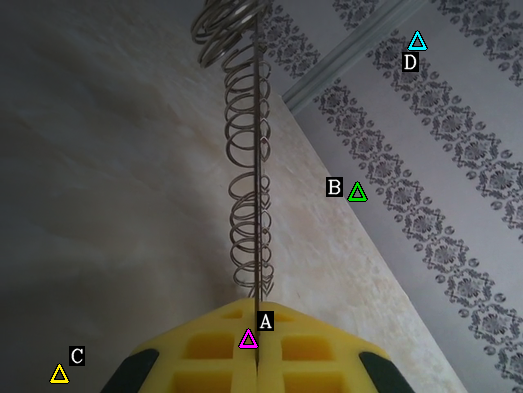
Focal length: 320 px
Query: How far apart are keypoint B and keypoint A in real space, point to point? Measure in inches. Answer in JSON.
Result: {"estimate_in": 23.2}
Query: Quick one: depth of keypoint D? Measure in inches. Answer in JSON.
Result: {"estimate_in": 23.1}
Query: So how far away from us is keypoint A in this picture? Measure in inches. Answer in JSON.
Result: {"estimate_in": 2.7}
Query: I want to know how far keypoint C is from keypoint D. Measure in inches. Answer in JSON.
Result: {"estimate_in": 27.5}
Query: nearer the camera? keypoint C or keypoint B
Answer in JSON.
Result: {"estimate": "keypoint C"}
